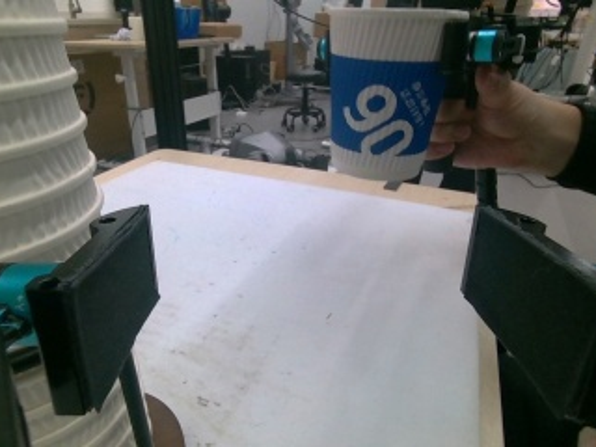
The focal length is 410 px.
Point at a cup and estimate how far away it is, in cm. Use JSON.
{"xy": [388, 79], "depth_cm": 20.9}
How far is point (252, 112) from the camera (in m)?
3.849
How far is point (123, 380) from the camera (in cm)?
15.4
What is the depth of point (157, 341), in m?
0.308
